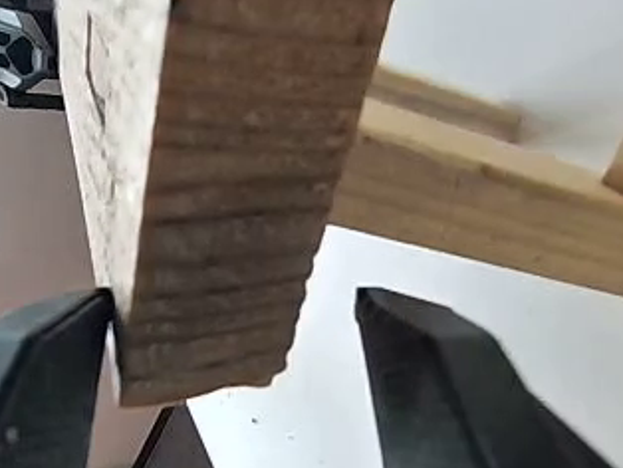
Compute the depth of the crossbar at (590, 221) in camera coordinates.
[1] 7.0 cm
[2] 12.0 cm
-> 2
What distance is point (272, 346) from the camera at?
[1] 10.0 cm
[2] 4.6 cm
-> 1
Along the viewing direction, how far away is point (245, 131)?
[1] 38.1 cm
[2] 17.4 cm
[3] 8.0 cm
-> 3
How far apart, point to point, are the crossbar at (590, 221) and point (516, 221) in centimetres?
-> 1.6 cm
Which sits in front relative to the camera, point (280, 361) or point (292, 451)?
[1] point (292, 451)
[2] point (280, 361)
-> 2
